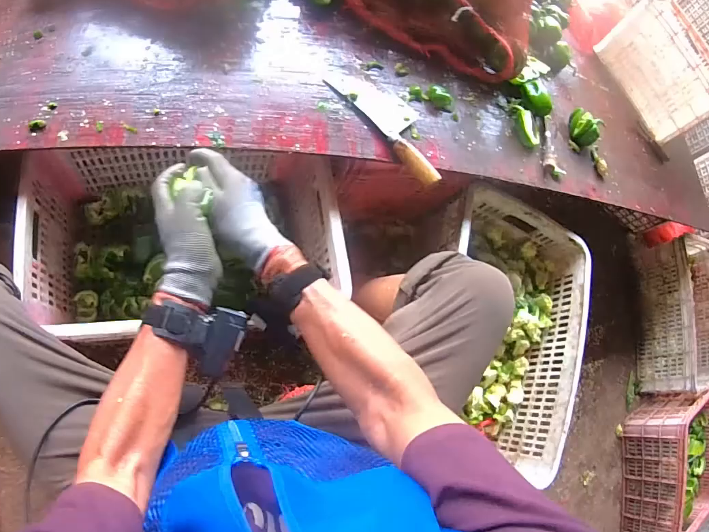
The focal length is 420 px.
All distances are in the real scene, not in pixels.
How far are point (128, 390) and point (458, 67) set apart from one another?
75.0 centimetres

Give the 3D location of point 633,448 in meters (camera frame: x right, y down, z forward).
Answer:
(0.950, 0.574, 1.061)

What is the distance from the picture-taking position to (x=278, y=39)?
0.634m

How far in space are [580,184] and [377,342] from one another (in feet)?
2.138

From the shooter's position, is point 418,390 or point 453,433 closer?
point 453,433

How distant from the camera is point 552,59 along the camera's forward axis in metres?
0.852

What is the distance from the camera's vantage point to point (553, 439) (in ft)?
2.390

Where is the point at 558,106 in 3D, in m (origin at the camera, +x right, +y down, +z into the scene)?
(0.494, -0.365, 0.854)

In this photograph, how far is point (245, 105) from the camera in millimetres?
586

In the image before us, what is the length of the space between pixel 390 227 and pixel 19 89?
81.0 centimetres

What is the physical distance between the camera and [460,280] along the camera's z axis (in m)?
0.538

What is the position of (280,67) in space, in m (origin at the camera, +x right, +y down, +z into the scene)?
(-0.110, -0.325, 0.622)

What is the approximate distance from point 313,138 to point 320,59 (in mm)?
172

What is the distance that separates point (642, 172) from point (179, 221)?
1.096m

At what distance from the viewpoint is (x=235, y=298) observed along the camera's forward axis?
802 millimetres

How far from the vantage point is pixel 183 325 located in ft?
1.215

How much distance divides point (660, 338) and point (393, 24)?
1.279 metres

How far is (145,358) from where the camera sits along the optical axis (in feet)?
1.130

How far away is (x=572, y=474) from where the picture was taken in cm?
102.8
